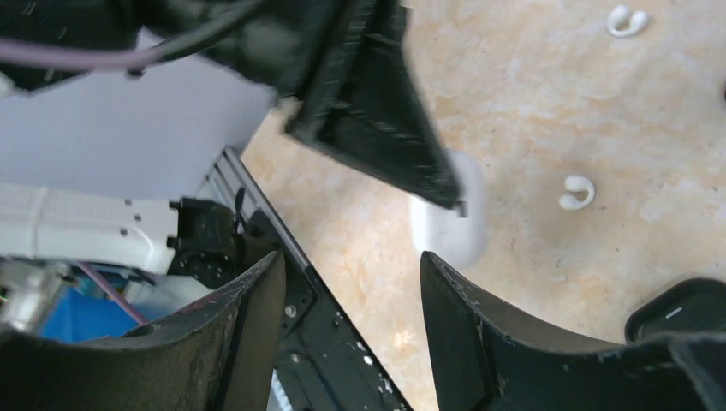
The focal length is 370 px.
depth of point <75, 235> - 32.9 centimeters.
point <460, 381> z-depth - 9.1 centimeters.
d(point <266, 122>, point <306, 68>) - 49.6 centimeters.
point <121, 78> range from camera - 56.1 centimeters.
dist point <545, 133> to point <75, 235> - 43.1 centimeters.
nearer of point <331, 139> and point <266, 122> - Point <331, 139>.
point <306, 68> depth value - 17.4 centimeters.
